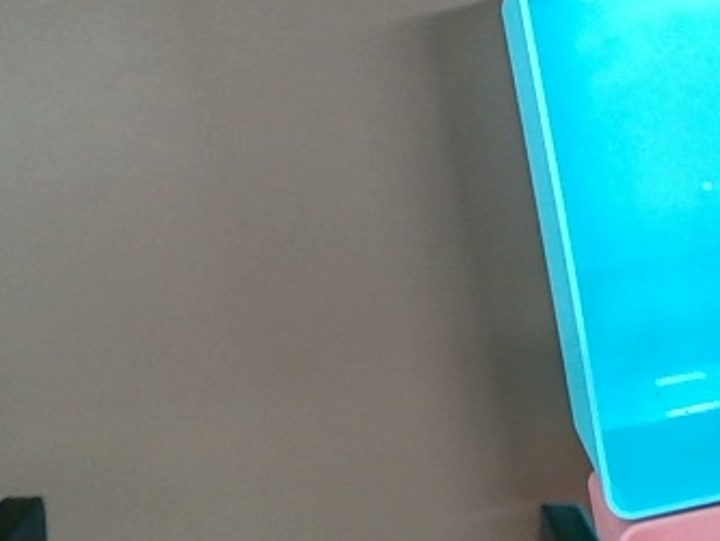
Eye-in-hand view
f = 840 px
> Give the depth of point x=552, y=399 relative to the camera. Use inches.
23 in
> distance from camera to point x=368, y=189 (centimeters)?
55 cm
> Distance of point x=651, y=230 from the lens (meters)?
0.55 m
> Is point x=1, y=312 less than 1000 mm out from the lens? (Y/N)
Y
